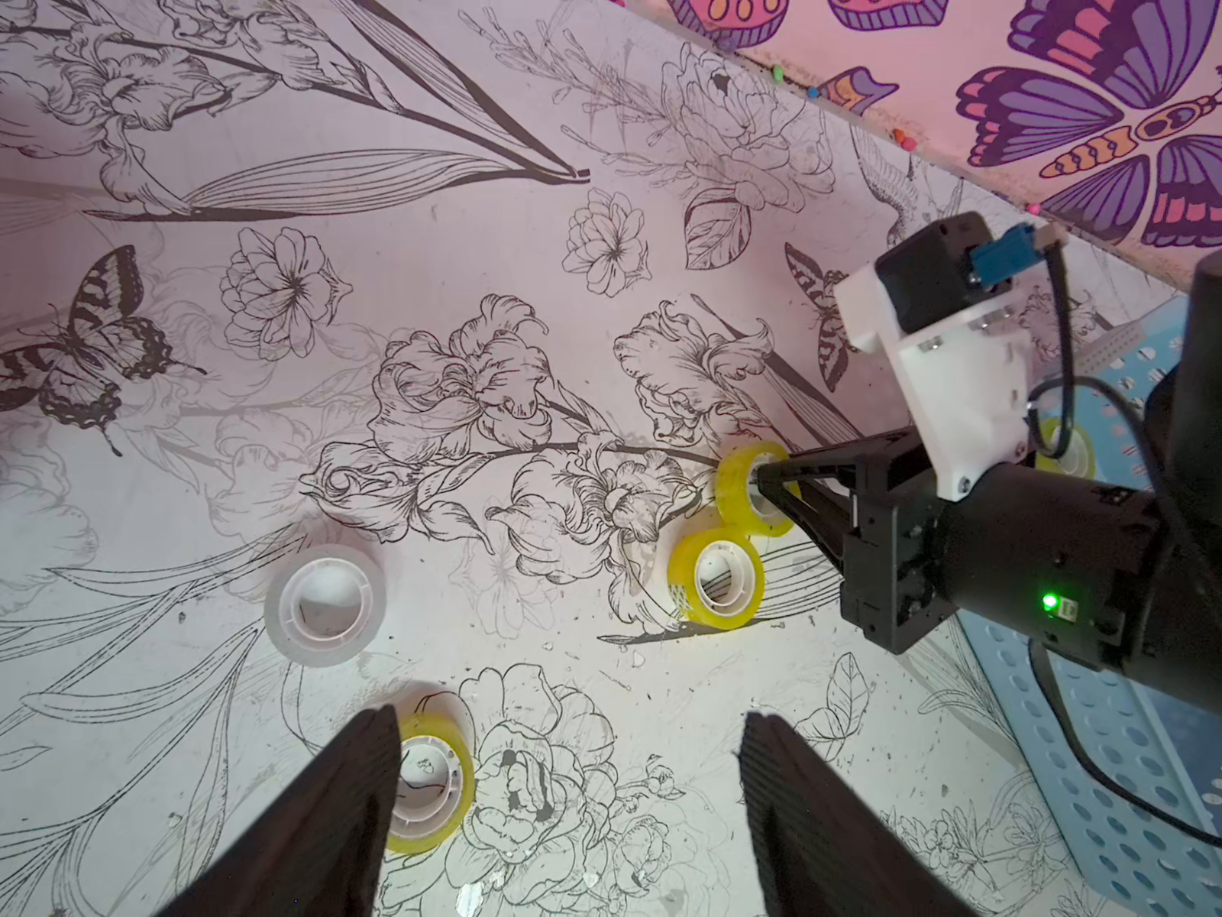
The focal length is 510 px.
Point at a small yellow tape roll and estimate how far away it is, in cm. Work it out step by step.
Location: (717, 558)
Edges: (670, 592), (763, 568)
Size in the image = sqrt((763 - 670)**2 + (592 - 568)**2) = 96 px
True size ~ 5.1 cm
Depth = focal length * true size / size in the image = 510 * 5.1 / 96 = 27.1 cm
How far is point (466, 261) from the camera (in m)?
0.28
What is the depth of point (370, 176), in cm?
27.2
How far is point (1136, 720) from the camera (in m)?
0.25
